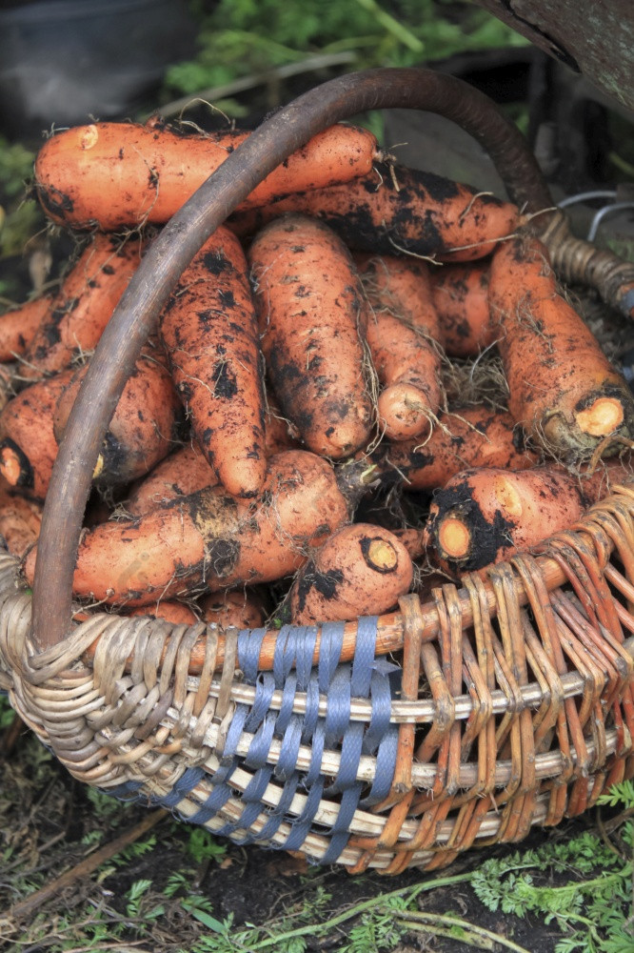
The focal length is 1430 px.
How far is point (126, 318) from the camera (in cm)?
60.6
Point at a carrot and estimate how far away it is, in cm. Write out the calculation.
Position in the image: (172, 170)
Edge pixels: (35, 181), (375, 155)
Apparent size = √((375 − 35)² + (181 − 155)²) = 341 px
Real size ≈ 17.5 cm
Distance from the camera = focal length × real size / apparent size = 1430 × 17.5 / 341 = 73.4 cm
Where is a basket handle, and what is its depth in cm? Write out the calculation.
Position in the image: (185, 249)
Edge pixels: (32, 616), (427, 72)
Apparent size = √((427 − 32)² + (616 − 72)²) = 672 px
Real size ≈ 29.1 cm
Distance from the camera = focal length × real size / apparent size = 1430 × 29.1 / 672 = 61.9 cm
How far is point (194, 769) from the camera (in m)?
0.63
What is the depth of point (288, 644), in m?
0.61
